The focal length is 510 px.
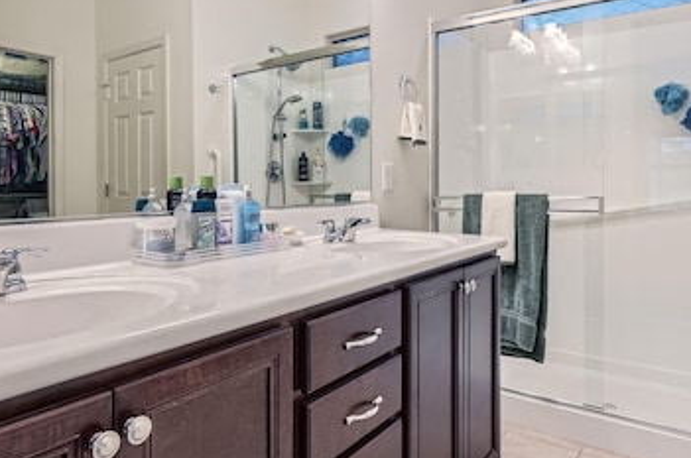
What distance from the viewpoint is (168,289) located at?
3.06 ft

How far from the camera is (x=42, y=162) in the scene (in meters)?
1.11

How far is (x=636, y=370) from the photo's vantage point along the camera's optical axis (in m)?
2.49

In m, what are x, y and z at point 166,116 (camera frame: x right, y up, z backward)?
(-0.47, 0.30, -1.32)

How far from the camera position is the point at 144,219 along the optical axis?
4.20ft

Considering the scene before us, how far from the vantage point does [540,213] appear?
2.31 m

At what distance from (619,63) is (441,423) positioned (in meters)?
1.98

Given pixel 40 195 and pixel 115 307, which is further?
pixel 40 195

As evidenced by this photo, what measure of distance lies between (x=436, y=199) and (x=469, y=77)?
670 mm

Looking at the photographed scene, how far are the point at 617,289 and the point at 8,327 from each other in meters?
2.58

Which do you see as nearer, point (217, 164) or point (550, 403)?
point (217, 164)

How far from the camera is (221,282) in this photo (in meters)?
0.98

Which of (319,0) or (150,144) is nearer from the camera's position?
(150,144)

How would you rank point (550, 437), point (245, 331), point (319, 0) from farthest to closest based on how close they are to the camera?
point (550, 437), point (319, 0), point (245, 331)

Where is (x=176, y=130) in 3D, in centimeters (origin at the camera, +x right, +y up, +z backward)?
(-46, 27, -136)

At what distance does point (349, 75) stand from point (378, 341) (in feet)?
4.02

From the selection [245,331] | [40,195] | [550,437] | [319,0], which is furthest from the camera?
[550,437]

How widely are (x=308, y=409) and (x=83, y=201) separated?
2.35 feet

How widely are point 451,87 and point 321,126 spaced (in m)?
0.98

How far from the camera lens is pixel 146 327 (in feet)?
2.15

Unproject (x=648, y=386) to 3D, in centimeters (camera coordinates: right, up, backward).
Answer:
(141, -72, -242)

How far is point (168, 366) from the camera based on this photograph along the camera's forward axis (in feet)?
2.28

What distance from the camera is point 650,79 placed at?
7.84 feet
